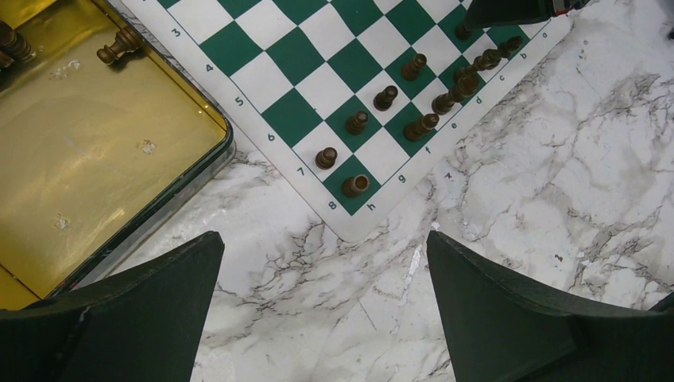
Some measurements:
Q1. Looking down the gripper's axis, how far ahead of the tips is the dark pawn at 385,99 (m)? Leave out the unit.
A1. 0.16

Q2. What lateral offset separates the board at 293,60 from the gripper's fingertips (m)? Leave out the unit. Count right as positive.
A2. -0.03

Q3. How far in front of the tool tip does the board sit along the gripper's axis, ignoring sideways offset (m)? Leave out the unit.
A3. 0.19

Q4. Check: the dark pawn at 385,99 lies to the left of the end effector? True or false?
A4. False.

